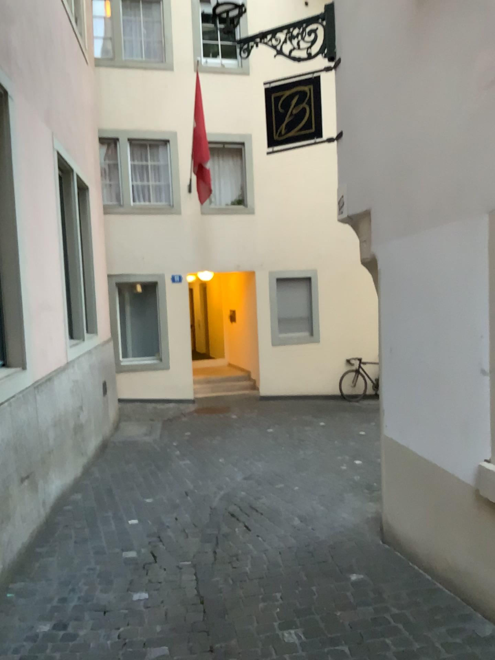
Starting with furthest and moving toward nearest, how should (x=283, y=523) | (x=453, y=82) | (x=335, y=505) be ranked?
(x=335, y=505) → (x=283, y=523) → (x=453, y=82)

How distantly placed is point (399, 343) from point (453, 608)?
57.4 inches

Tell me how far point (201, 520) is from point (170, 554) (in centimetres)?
67

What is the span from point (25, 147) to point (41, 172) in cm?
66

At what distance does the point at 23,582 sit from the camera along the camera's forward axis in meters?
3.29

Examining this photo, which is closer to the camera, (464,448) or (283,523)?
(464,448)

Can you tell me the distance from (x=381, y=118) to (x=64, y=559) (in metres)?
3.52

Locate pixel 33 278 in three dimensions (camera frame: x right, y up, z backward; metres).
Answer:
(-1.70, 0.35, -4.40)

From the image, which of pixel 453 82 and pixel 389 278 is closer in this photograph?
pixel 453 82

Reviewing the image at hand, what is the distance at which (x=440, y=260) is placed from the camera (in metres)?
2.89

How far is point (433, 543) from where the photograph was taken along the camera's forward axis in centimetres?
308

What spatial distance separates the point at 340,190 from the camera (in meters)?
4.30

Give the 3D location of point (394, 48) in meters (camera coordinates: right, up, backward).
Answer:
(0.89, 1.65, -3.32)

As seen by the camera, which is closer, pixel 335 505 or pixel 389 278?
pixel 389 278

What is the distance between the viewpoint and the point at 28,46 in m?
4.45

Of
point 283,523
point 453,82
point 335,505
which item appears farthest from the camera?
point 335,505

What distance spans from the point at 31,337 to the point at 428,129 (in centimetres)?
314

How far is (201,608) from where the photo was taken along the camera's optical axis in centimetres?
294

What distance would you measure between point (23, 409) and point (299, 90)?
3.28 metres

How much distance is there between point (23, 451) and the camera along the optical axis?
384 cm

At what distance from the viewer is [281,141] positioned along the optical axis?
15.2 feet

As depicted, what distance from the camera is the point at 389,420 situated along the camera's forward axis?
3.50m

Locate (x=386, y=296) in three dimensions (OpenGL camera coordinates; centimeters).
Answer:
(91, 17, -358)
